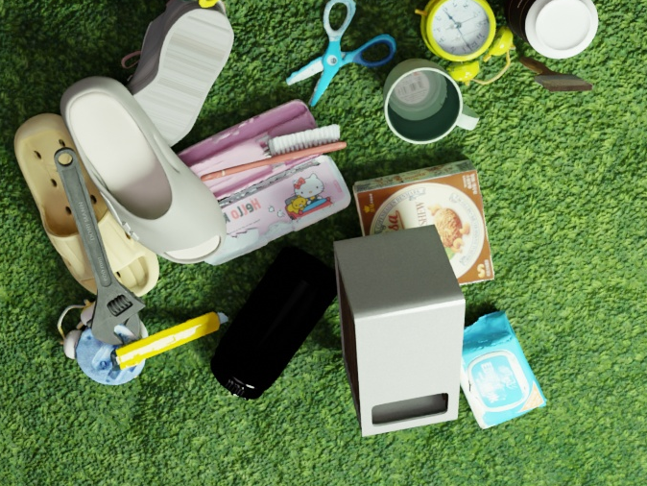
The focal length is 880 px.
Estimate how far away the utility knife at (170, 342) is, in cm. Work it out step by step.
Opposite edges: (113, 362), (227, 317)
True span across the view ≈ 15.3 cm
Apparent span = √((227 - 113)² + (362 - 317)²) = 123 px
Depth = focal length × true span / apparent span = 880 × 15.3 / 123 = 109.5 cm
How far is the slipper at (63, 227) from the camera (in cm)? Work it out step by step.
Opposite edges: (21, 124), (140, 296)
True span across the view ≈ 25.2 cm
Apparent span = √((140 - 21)² + (296 - 124)²) = 209 px
Depth = focal length × true span / apparent span = 880 × 25.2 / 209 = 106.1 cm
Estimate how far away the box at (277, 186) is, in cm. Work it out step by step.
Opposite edges: (201, 258), (350, 192)
True span across the view ≈ 19.5 cm
Apparent span = √((350 - 201)² + (258 - 192)²) = 163 px
Depth = focal length × true span / apparent span = 880 × 19.5 / 163 = 105.3 cm
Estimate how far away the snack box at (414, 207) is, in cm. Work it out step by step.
Opposite edges: (362, 234), (483, 210)
True span across the view ≈ 14.8 cm
Apparent span = √((483 - 362)² + (234 - 210)²) = 123 px
Depth = focal length × true span / apparent span = 880 × 14.8 / 123 = 105.9 cm
